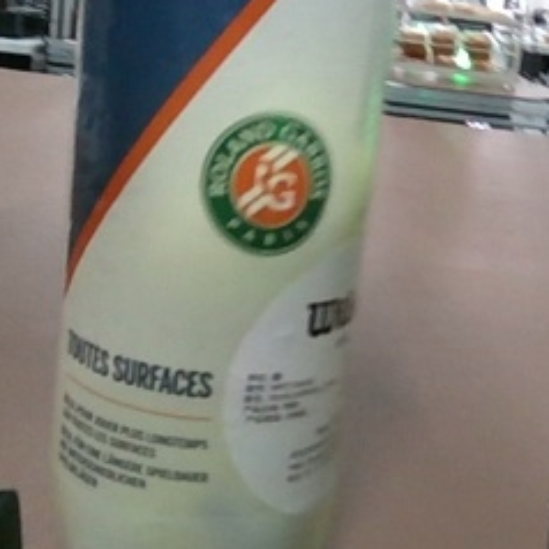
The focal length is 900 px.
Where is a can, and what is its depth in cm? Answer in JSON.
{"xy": [224, 167], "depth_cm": 18.4}
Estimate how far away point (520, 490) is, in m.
0.315
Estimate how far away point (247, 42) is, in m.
0.179
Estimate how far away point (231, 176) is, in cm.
18.5
